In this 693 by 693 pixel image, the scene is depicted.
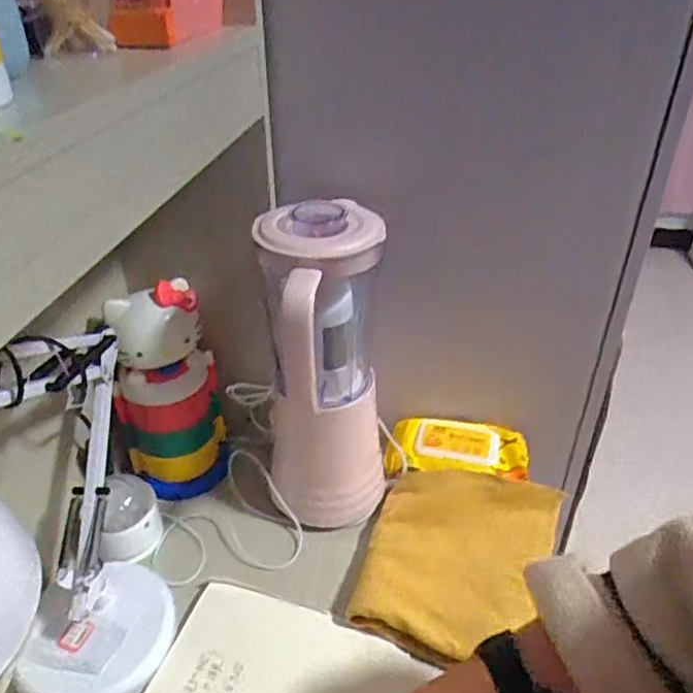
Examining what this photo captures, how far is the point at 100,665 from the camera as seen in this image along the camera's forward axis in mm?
560

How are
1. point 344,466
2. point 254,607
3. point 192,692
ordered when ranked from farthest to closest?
point 344,466 → point 254,607 → point 192,692

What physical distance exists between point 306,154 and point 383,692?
0.531 meters

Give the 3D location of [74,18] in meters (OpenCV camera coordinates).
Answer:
(-0.182, -0.220, 0.414)

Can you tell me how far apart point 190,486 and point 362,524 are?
0.694 feet

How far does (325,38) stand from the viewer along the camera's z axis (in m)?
0.526

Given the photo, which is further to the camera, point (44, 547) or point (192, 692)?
point (44, 547)

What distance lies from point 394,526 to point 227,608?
19.3cm

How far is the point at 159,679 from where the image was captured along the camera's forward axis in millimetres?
559

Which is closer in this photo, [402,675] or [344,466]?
[402,675]

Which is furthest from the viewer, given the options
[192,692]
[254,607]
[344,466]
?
[344,466]

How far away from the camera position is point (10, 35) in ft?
1.146

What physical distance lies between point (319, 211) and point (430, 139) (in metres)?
0.119

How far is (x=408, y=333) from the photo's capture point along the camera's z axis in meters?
0.801

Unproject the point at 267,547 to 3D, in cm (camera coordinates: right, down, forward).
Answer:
(-8.8, 22.5, 69.5)

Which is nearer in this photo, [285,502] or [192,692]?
[192,692]

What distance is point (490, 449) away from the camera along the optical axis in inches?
29.21

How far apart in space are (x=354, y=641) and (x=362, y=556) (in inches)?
3.60

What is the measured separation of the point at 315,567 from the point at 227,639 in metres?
0.135

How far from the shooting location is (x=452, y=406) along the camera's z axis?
0.868 metres

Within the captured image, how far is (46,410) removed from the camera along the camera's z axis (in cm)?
62.1

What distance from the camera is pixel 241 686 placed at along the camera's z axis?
0.555 meters

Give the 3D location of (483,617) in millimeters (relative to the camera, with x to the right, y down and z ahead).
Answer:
(129, 256, 585)
